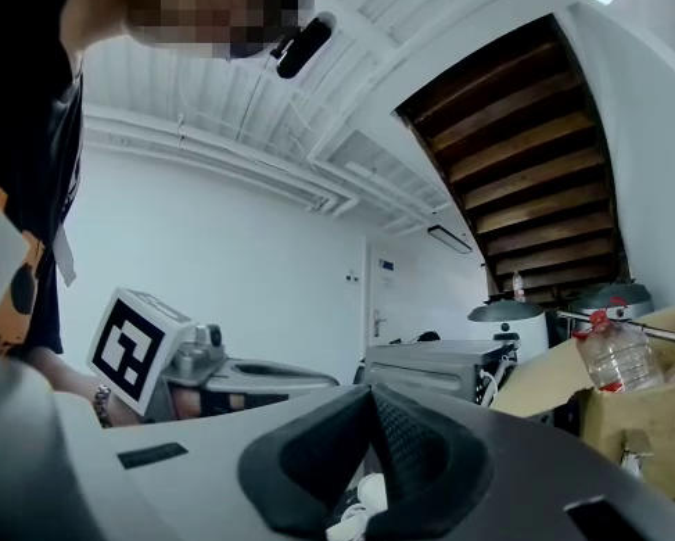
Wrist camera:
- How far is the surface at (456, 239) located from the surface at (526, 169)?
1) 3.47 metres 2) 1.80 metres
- 2) 1.80 metres
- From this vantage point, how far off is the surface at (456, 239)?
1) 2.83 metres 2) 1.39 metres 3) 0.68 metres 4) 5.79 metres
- 1) 2.83 metres
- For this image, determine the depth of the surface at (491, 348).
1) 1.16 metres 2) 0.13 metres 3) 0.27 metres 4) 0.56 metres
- 4) 0.56 metres
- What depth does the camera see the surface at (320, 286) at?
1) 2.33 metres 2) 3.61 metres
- 1) 2.33 metres
